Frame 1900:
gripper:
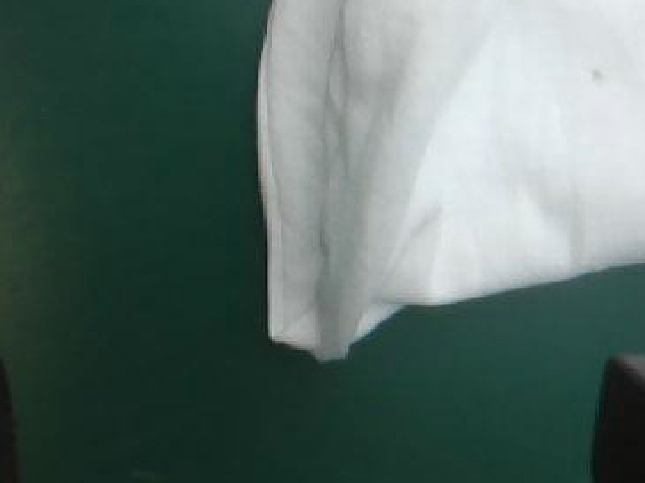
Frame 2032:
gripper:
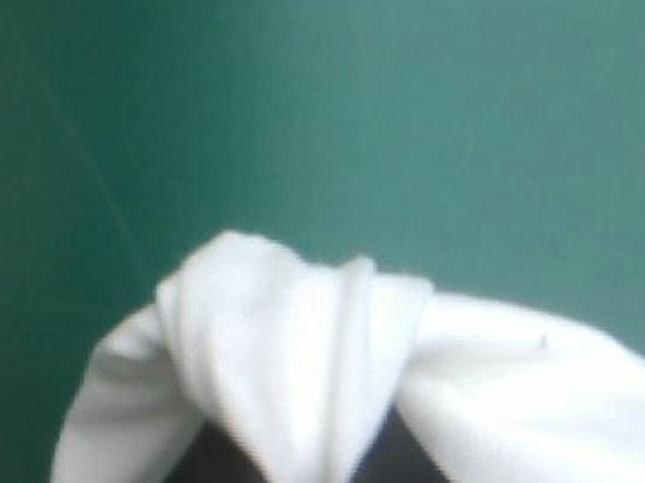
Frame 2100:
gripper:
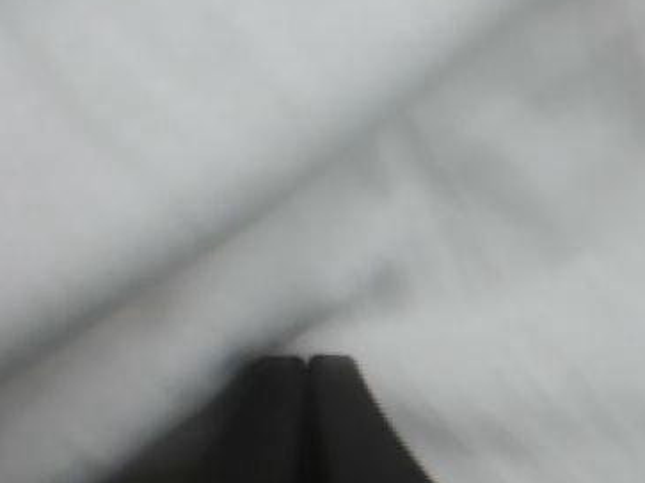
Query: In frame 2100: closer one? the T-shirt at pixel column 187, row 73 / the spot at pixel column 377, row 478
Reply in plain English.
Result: Between the T-shirt at pixel column 187, row 73 and the spot at pixel column 377, row 478, the lens is nearest to the spot at pixel column 377, row 478.
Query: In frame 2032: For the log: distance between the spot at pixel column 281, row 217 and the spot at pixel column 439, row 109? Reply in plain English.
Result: Going straight from the spot at pixel column 281, row 217 to the spot at pixel column 439, row 109 covers 5.2 centimeters.
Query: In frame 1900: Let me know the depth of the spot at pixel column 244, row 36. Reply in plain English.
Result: Seen from the camera, the spot at pixel column 244, row 36 lies at a depth of 19.9 centimeters.
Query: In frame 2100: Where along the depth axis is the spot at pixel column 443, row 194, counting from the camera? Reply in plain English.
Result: The range from the camera to the spot at pixel column 443, row 194 is 13.0 centimeters.
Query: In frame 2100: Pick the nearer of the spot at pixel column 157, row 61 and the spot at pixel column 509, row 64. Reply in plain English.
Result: Looking at the spot at pixel column 157, row 61 and the spot at pixel column 509, row 64, the camera sits closer to the spot at pixel column 157, row 61.
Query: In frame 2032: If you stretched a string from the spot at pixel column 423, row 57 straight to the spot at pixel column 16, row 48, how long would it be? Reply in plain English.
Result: The segment joining the spot at pixel column 423, row 57 and the spot at pixel column 16, row 48 has a length of 11.3 centimeters.
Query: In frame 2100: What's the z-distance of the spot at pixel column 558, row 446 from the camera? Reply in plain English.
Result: Relative to the camera, the spot at pixel column 558, row 446 sits at a depth of 13.6 centimeters.
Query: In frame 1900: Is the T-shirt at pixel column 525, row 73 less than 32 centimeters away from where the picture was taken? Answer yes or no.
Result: Yes
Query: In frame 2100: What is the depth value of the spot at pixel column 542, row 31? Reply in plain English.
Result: The spot at pixel column 542, row 31 lies at roughly 13.7 centimeters from the camera.
